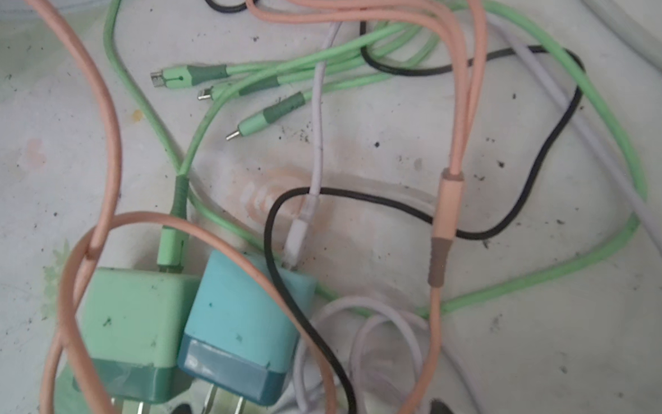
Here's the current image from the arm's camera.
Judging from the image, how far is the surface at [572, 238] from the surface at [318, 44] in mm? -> 134
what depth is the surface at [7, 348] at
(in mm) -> 171
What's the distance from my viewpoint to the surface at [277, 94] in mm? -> 179
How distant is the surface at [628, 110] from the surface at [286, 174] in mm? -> 143
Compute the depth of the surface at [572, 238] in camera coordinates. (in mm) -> 154
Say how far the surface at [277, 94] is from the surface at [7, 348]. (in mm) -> 171
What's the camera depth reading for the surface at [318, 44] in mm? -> 181
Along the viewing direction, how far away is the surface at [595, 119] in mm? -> 162
